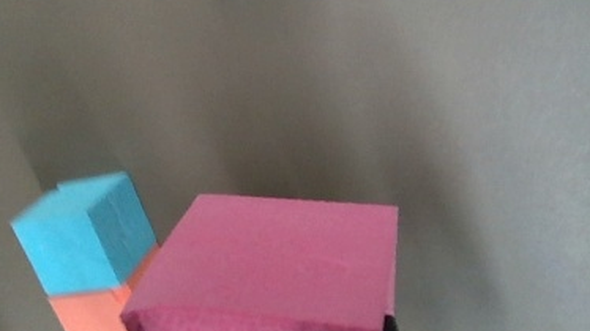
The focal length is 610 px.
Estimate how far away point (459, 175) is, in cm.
39.0
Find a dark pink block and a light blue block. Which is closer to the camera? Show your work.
Dark pink block: pixel (259, 308), depth ≈ 12.9 cm
Light blue block: pixel (84, 237), depth ≈ 39.6 cm
Depths: 12.9 < 39.6
Closer: dark pink block
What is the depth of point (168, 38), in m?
0.394
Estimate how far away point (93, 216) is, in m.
0.395
